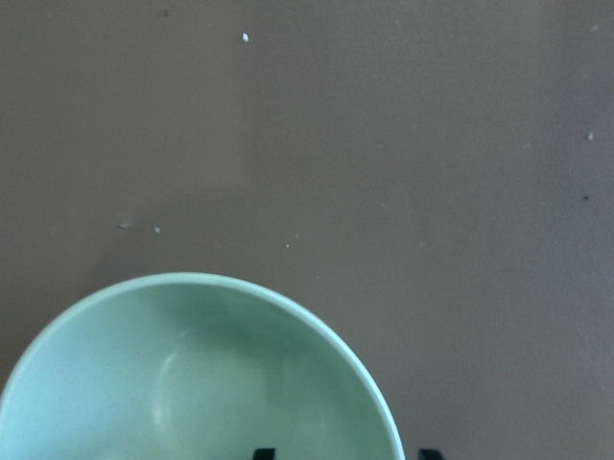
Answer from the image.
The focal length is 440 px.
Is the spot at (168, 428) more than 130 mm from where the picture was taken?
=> yes
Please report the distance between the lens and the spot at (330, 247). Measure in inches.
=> Depth: 7.4 in.
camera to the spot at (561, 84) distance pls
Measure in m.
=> Approximately 0.177 m.
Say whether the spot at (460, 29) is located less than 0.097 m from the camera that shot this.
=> no
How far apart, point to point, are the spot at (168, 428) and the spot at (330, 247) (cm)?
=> Best guess: 10.5 cm.
